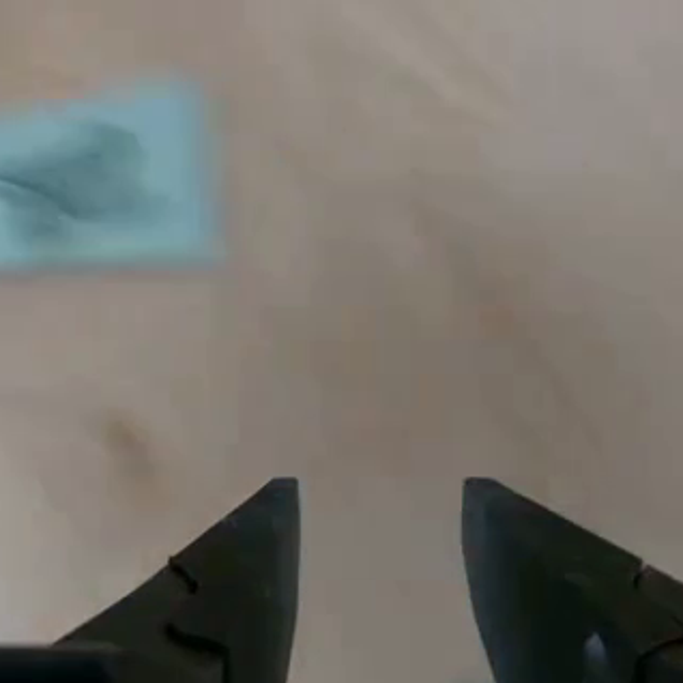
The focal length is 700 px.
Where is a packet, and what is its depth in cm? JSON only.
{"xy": [78, 179], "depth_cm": 14.7}
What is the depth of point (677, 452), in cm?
12.5
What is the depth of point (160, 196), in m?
0.14
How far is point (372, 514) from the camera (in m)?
0.14
